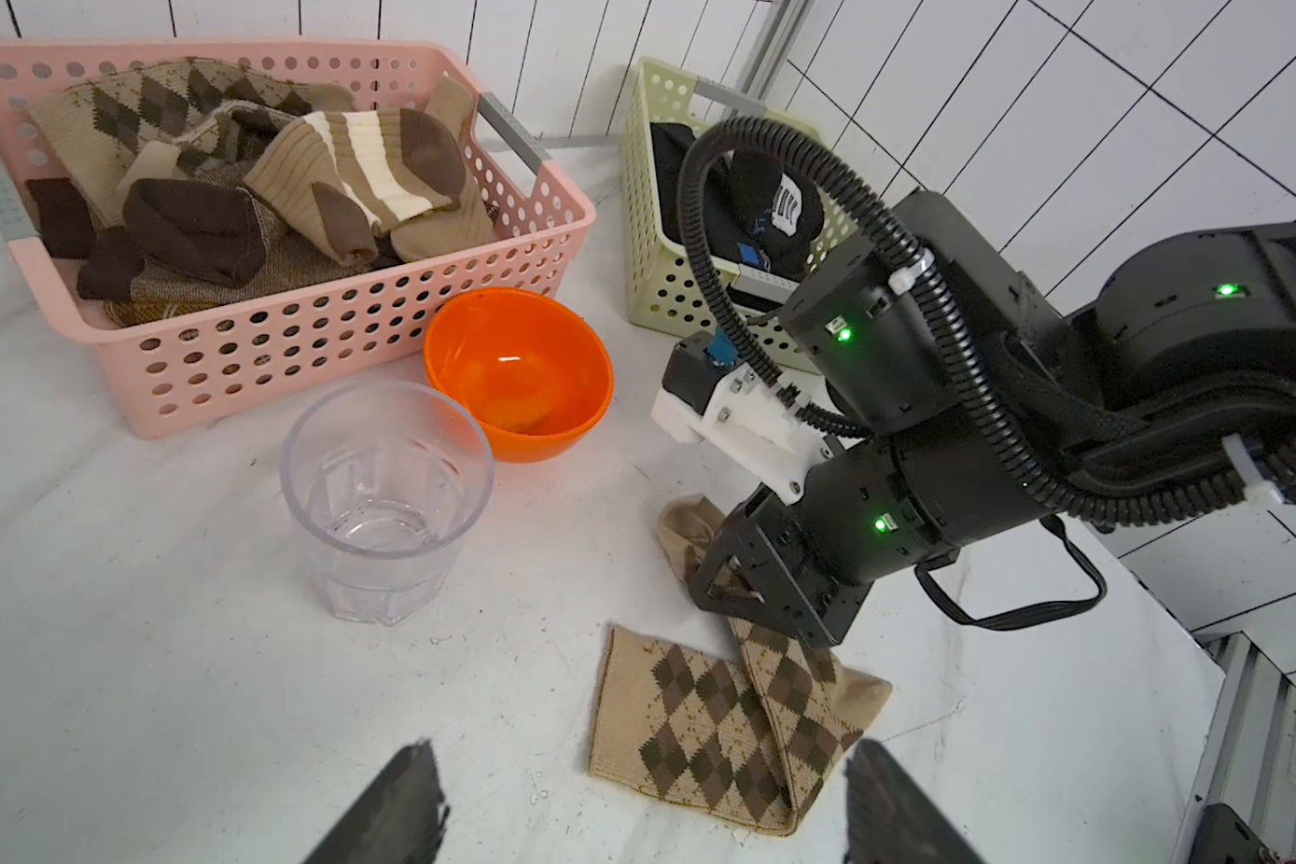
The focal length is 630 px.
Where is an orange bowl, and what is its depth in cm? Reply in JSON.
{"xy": [517, 360], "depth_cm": 41.0}
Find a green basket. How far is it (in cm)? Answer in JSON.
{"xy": [666, 306], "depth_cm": 49.2}
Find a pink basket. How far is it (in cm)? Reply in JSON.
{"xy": [193, 369], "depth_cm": 30.1}
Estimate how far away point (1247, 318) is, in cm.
16.6
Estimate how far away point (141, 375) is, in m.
0.284
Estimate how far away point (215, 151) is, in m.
0.356
